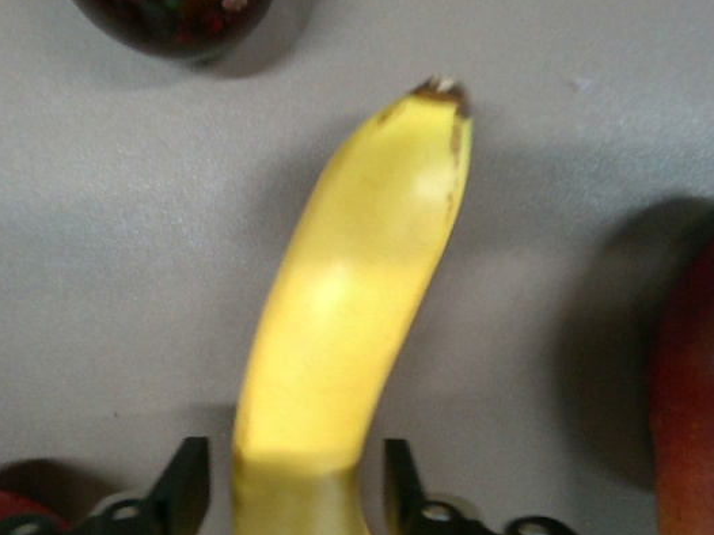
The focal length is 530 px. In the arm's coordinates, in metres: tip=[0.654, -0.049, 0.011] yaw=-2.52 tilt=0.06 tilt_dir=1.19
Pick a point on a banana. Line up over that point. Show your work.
Banana: pixel (375, 224)
Where the gripper would land: (294, 483)
Gap right in the image ≈ 0.025 m
Gap up in the image ≈ 0.079 m
Image right, in the arm's axes = (cos(yaw), sin(yaw)) = (cos(-2.52), sin(-2.52)) = (-0.813, -0.582)
Image up, in the arm's axes = (-sin(yaw), cos(yaw)) = (0.582, -0.813)
Move = gap right × image right + gap up × image up = 0.025 × (-0.813, -0.582) + 0.079 × (0.582, -0.813) = (0.026, -0.079) m
New position = tip + move = (0.654, -0.049) + (0.026, -0.079) = (0.680, -0.128) m
Distance to move = √(0.026² + (-0.079)²) = 0.083 m
Already lined up (within 0.02 m)? 0.083 ≥ 0.02, so no
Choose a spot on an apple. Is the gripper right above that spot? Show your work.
Apple: pixel (705, 353)
Where the gripper would land: (294, 483)
Gap right in the image ≈ 0.105 m
Gap up in the image ≈ 0.047 m
Image right, in the arm's axes = (cos(yaw), sin(yaw)) = (cos(-2.52), sin(-2.52)) = (-0.813, -0.582)
Image up, in the arm's axes = (-sin(yaw), cos(yaw)) = (0.582, -0.813)
Move = gap right × image right + gap up × image up = 0.105 × (-0.813, -0.582) + 0.047 × (0.582, -0.813) = (-0.058, -0.099) m
New position = tip + move = (0.654, -0.049) + (-0.058, -0.099) = (0.596, -0.148) m
Distance to move = √((-0.058)² + (-0.099)²) = 0.115 m
Lined up (within 0.02 m)? 0.115 ≥ 0.02, so no
